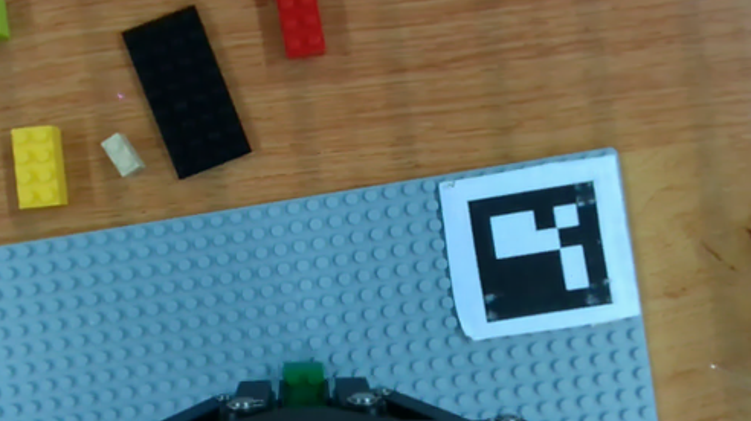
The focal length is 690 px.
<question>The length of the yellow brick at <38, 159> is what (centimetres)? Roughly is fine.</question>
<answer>3 centimetres</answer>
